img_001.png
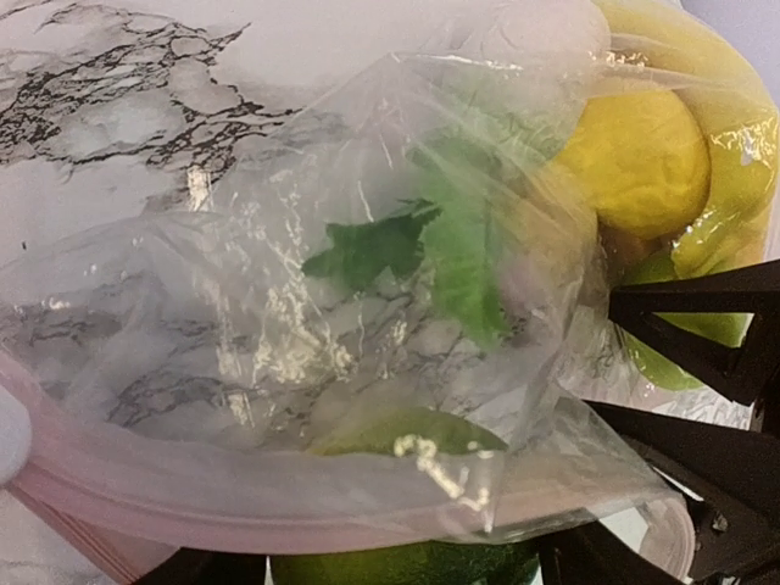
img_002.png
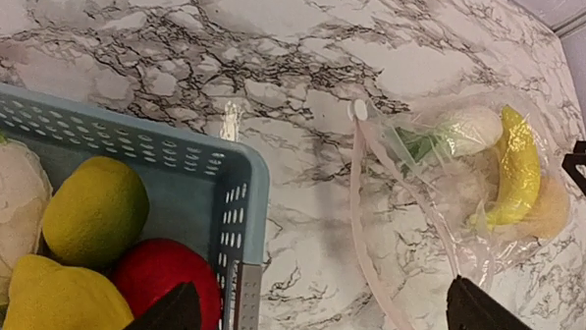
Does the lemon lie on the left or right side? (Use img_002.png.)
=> left
